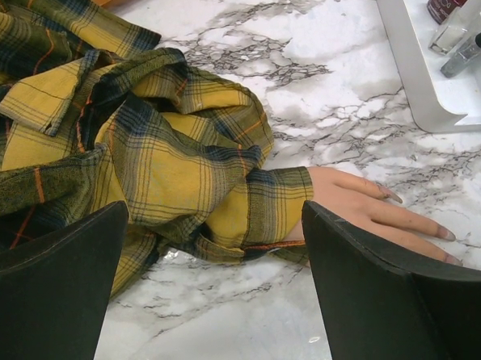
From the tips of the fingers, how far forward along the approach axis is the white tray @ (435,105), in mm? Roughly is fine. Tell me briefly.
Answer:
144 millimeters.
Estimate the left/right move needed to align the gripper with the white tray. Report lengths in mm. Roughly is fine. Tell me briefly.
Answer:
From here, 194 millimeters to the right.
